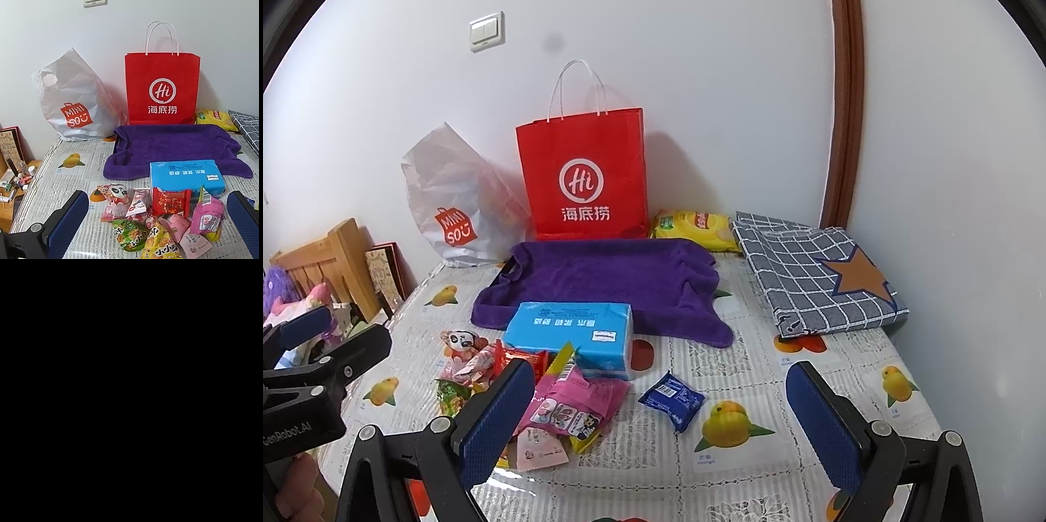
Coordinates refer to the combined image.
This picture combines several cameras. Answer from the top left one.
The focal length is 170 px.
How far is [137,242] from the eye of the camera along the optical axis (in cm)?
23.3

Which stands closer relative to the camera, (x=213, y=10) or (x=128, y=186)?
(x=128, y=186)

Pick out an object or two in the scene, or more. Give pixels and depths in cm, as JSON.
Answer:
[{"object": "blue tissue pack", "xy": [186, 176], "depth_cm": 31.3}]

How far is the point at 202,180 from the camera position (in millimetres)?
300

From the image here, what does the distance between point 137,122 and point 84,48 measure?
34.8 centimetres

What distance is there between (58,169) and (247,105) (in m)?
0.815

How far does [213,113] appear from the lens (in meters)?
0.594

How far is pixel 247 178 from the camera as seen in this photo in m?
0.347

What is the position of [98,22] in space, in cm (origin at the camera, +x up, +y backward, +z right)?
(39.3, -51.4, -12.9)

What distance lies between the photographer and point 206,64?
0.570 meters

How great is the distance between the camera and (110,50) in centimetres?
56.6

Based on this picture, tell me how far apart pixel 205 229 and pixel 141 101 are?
16.32 inches

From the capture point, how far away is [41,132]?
0.733 meters

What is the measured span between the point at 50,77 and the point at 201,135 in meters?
0.508

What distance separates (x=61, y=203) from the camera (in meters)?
0.347

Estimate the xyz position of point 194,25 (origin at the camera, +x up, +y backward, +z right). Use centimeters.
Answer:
(40.1, -50.0, 22.0)

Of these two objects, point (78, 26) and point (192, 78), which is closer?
point (192, 78)

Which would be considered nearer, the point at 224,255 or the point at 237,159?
the point at 224,255
